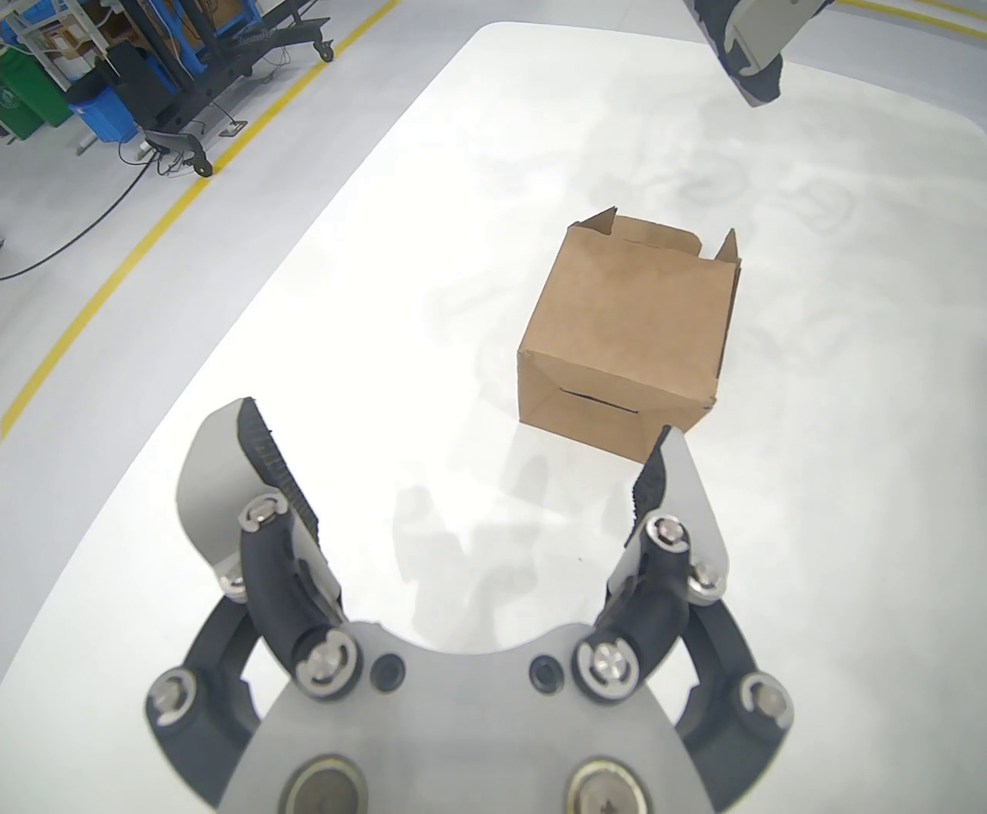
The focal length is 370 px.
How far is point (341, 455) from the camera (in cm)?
23.4
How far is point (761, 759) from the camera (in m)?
0.055
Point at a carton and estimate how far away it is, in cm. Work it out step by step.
Pixel: (625, 338)
Opposite edges: (531, 316), (723, 353)
Span in pixels = sqrt((723 - 531)^2 + (353 - 316)^2) = 196 px
Physical span ≈ 8.0 cm
Depth = focal length * physical span / span in pixels = 370 * 8.0 / 196 = 15.1 cm
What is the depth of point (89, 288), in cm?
138.5
